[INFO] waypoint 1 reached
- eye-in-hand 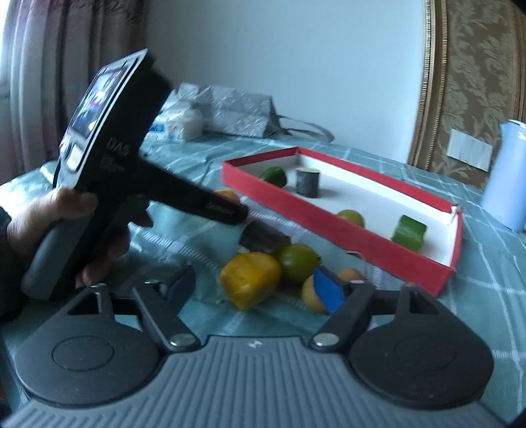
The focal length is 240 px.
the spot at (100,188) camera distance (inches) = 5.2
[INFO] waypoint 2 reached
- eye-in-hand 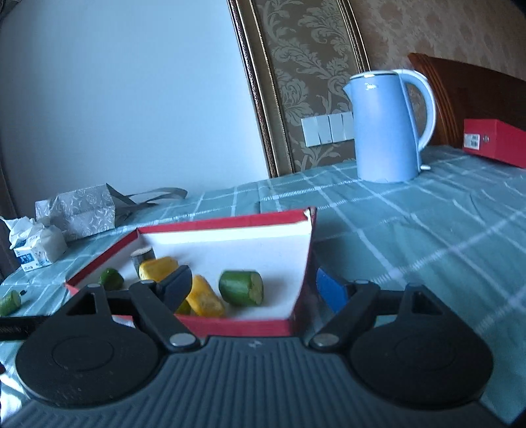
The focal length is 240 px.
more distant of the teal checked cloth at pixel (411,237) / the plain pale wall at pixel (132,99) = plain pale wall
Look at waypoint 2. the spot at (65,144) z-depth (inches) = 29.2
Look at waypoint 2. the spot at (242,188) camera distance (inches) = 25.5
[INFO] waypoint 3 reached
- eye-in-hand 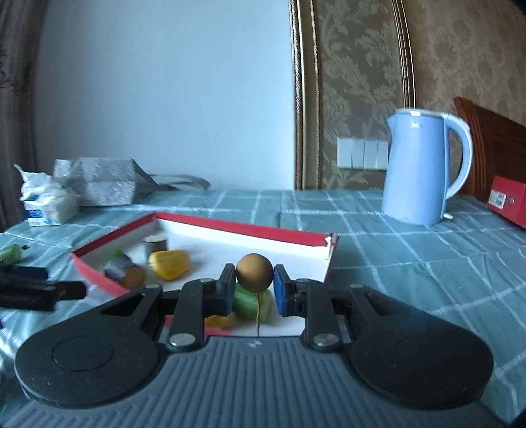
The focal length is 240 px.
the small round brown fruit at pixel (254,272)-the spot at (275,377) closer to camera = spot at (275,377)
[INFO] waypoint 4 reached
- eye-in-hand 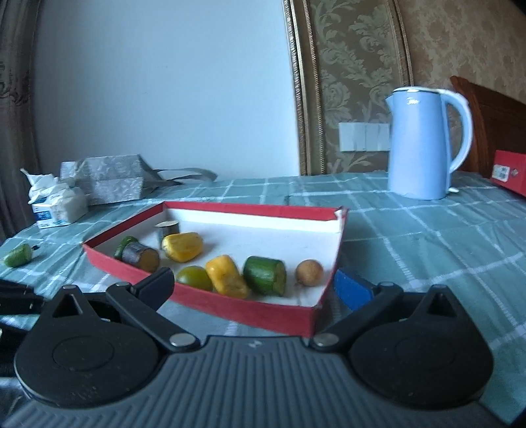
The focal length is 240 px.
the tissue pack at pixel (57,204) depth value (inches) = 17.4
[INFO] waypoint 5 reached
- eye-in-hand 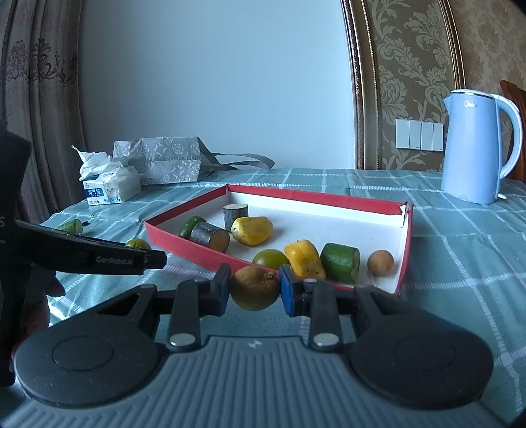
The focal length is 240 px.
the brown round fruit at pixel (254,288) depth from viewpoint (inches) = 4.8
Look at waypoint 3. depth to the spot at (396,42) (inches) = 22.3
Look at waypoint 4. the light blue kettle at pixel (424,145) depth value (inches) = 15.6
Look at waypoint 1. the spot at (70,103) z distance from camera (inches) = 26.9
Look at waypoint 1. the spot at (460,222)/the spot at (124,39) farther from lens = spot at (124,39)
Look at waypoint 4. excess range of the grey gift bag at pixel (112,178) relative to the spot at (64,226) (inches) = 4.4
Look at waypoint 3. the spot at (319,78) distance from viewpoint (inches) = 24.9
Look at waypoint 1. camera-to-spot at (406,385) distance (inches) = 1.4
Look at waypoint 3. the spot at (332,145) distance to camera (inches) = 27.4
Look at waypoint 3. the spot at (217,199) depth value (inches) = 23.6
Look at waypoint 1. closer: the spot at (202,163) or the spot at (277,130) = spot at (202,163)
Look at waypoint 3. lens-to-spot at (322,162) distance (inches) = 28.1
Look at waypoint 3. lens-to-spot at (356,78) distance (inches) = 24.7
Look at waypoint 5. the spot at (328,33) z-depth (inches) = 24.0
